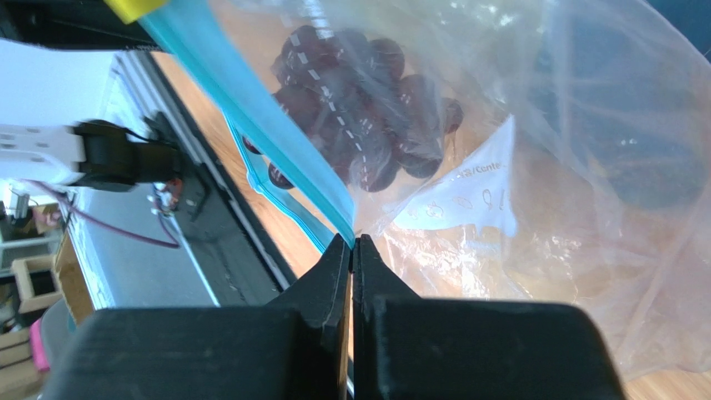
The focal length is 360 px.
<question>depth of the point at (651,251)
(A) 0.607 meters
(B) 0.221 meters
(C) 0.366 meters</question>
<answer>(B)</answer>
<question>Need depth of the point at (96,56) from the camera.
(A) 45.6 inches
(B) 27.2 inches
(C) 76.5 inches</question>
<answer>(B)</answer>
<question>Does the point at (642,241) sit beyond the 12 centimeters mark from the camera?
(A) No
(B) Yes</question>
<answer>(B)</answer>
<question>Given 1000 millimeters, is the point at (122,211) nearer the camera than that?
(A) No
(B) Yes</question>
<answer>(B)</answer>
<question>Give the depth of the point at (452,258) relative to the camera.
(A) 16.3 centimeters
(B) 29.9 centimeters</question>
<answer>(B)</answer>
